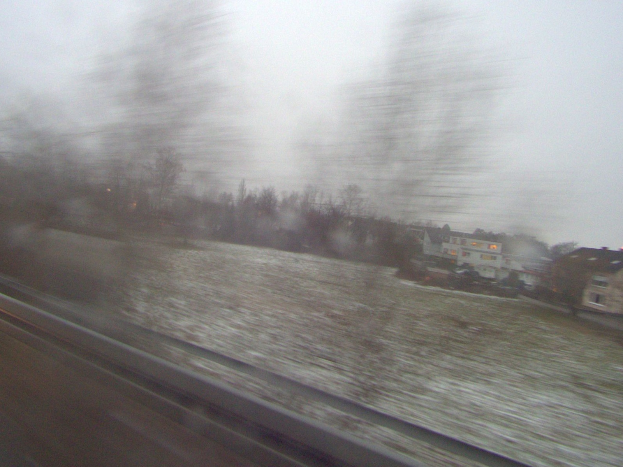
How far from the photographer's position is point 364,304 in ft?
33.7

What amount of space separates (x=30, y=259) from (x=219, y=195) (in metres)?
7.79

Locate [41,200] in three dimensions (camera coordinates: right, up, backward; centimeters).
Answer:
(-693, 81, -960)

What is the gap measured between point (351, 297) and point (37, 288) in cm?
916

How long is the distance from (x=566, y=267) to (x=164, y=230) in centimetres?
5927

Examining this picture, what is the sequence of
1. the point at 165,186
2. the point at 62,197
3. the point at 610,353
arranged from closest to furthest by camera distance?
the point at 165,186 < the point at 62,197 < the point at 610,353

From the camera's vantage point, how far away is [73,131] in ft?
37.4

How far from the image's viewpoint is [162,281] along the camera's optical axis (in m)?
8.56

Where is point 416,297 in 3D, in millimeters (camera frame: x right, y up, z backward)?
(2444, -1444, -9057)

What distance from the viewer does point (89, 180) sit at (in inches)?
333

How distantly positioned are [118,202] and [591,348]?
4275cm

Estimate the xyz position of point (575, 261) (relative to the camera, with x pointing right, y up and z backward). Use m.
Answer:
(36.01, -3.73, -54.12)

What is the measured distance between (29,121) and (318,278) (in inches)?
388

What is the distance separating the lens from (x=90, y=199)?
7801 mm

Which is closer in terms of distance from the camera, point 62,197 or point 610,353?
point 62,197

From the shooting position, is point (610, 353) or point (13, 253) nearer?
point (13, 253)

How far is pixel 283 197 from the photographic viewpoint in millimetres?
7982

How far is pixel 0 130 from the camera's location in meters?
10.7

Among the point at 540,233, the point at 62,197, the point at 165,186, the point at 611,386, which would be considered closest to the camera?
the point at 165,186

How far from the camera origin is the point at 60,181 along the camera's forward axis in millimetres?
12214

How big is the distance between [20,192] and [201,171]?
6499 mm

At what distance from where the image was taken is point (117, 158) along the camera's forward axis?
820cm

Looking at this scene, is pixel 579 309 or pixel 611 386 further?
pixel 579 309
